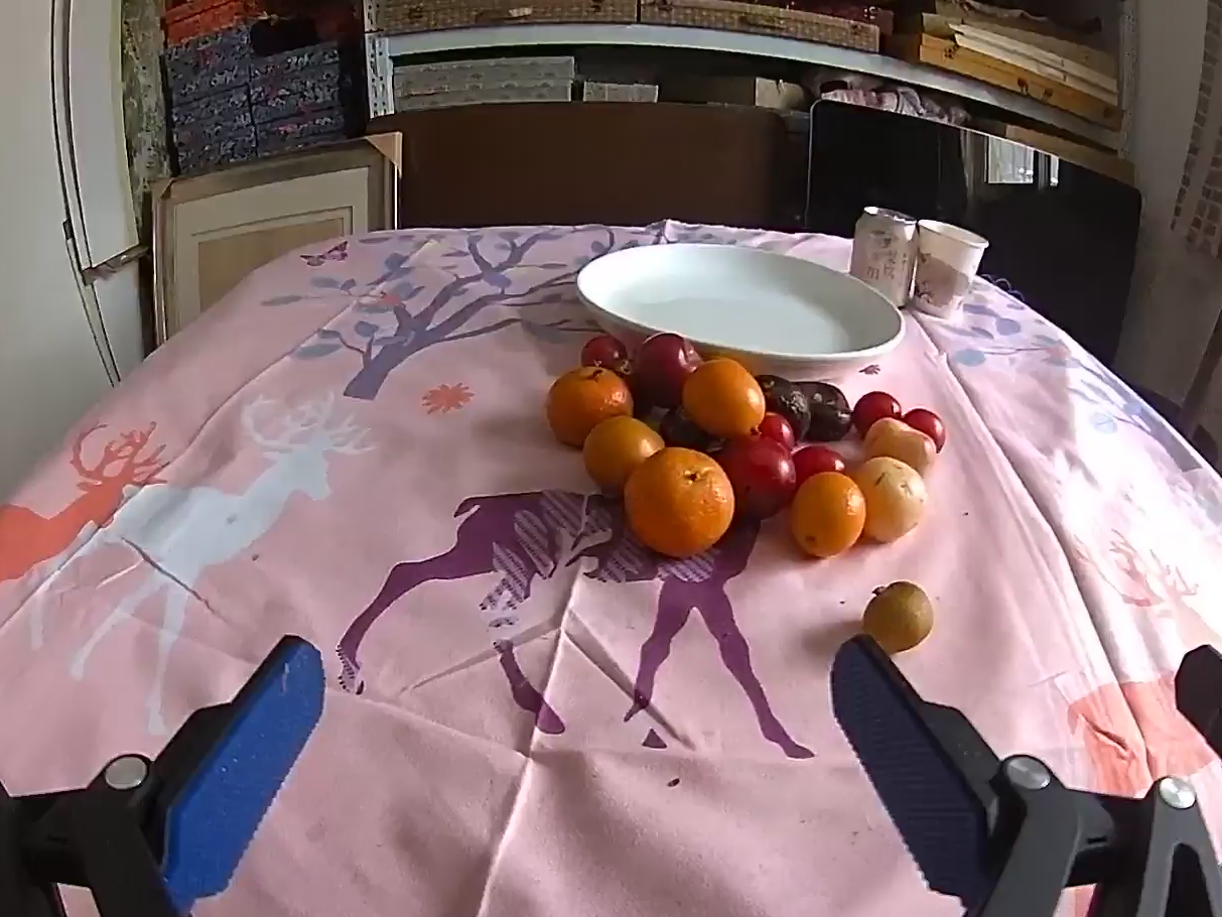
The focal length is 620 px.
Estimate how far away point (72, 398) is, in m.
1.062
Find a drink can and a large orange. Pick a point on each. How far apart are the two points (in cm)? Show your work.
Drink can: pixel (885, 236), depth ~ 49.7 cm
Large orange: pixel (677, 495), depth ~ 24.9 cm
Difference in the image plane ~ 33.7 cm
Depth difference = 49.7 - 24.9 = 24.8 cm
Straight-line distance = sqrt(difference in the image plane**2 + depth difference**2) = sqrt(33.7**2 + 24.8**2) = 41.8 cm
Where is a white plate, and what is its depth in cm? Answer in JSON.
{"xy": [789, 313], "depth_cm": 49.7}
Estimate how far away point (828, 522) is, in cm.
25.2
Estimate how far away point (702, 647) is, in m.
0.226
